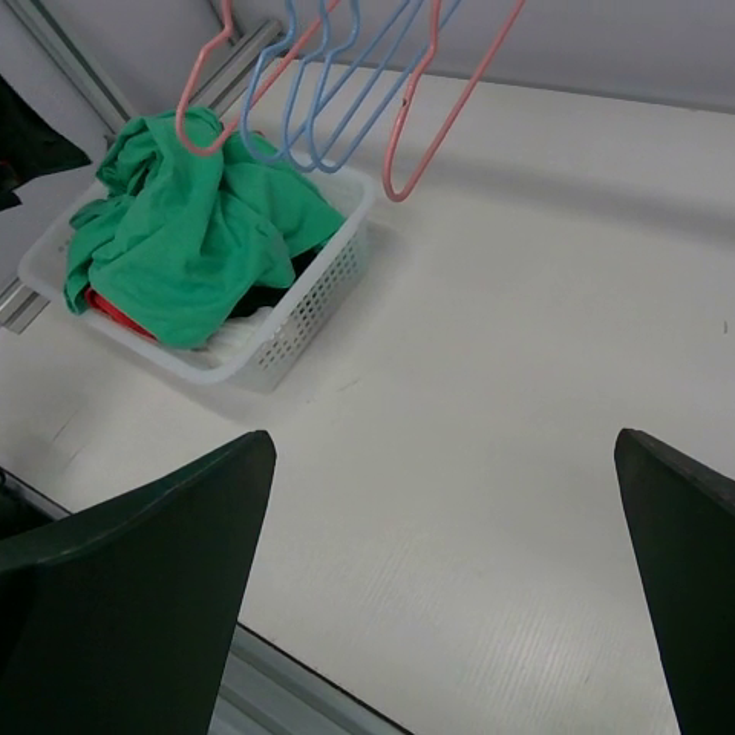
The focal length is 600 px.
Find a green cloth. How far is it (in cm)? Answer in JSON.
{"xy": [192, 230], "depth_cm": 52.4}
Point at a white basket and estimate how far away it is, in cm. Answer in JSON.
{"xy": [334, 271], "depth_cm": 60.6}
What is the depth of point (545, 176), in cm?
68.9
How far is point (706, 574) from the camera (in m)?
0.100
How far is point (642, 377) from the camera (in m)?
0.536
